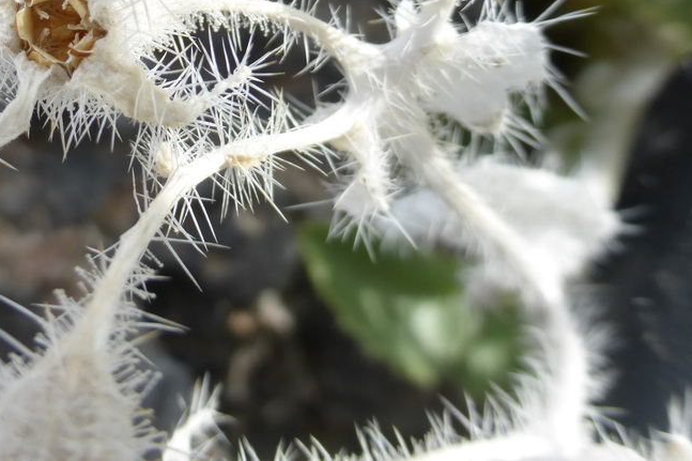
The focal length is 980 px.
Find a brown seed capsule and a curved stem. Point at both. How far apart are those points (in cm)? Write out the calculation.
Brown seed capsule: pixel (57, 26), depth ≈ 7.7 cm
Curved stem: pixel (175, 194), depth ≈ 7.9 cm
Gap across the image ≈ 1.6 cm
Depth gap = 7.9 − 7.7 = 0.2 cm
Straight-line distance = √(gap across the image² + depth gap²) = √(1.6² + 0.2²) = 1.6 cm
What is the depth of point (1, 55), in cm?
7.7
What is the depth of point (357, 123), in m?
0.090
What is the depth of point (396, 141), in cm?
9.8
